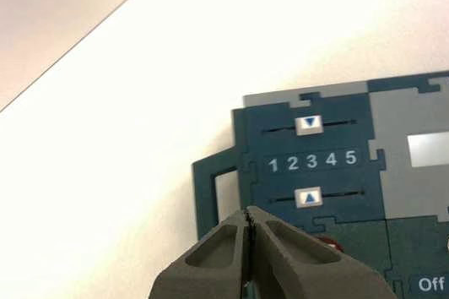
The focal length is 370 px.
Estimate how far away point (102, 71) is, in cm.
41.0
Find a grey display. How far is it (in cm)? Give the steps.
Position in the image: (441, 148)
Endpoints: (442, 132), (445, 165)
Apparent size = √((445 − 442)² + (165 − 132)²) = 33 px
Actual size ≈ 2.5 cm
Distance from the camera = focal length × actual size ÷ apparent size = 370 × 2.5 ÷ 33 = 28.0 cm
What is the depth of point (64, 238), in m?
0.392
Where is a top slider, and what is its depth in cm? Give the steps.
Position in the image: (309, 125)
Endpoints: (295, 127), (322, 123)
Apparent size = √((322 − 295)² + (127 − 123)²) = 27 px
Actual size ≈ 2.1 cm
Distance from the camera = focal length × actual size ÷ apparent size = 370 × 2.1 ÷ 27 = 28.8 cm
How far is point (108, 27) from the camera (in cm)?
41.5
